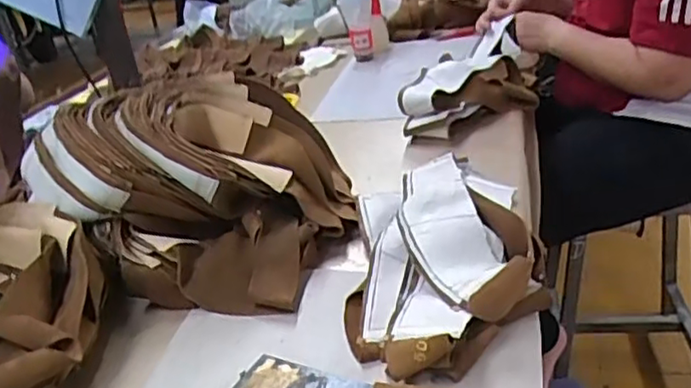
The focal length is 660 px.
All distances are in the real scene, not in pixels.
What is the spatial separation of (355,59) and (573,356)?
0.843 m

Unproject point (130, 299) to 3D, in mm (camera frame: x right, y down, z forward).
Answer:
(-247, 122, 762)

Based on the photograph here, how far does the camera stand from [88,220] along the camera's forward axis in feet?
2.539

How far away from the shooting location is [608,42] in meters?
1.170

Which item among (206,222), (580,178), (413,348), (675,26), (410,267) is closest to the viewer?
(413,348)

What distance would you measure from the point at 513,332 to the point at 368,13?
100.7 cm

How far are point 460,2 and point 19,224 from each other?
1214 millimetres

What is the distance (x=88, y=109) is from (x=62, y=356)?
1.085 feet

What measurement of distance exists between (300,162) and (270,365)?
11.80 inches

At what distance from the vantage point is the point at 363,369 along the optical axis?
644 millimetres

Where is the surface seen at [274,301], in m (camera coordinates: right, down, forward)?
(-0.079, 0.119, 0.735)

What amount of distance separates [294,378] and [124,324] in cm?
24.2

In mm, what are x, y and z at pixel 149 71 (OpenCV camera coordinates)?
(-480, -301, 1626)

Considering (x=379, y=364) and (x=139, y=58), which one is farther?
(x=139, y=58)

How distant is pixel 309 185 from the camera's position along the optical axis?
84.5 cm

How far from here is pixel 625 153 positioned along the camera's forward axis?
1.212 m

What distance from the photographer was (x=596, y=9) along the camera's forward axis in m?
1.207

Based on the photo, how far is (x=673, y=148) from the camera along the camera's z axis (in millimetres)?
1190

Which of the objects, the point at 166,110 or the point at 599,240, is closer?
the point at 166,110

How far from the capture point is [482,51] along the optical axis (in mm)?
1330

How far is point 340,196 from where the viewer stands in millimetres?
873

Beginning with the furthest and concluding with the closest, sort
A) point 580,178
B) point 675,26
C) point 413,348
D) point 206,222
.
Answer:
point 580,178, point 675,26, point 206,222, point 413,348

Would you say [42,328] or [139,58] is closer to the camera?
[42,328]
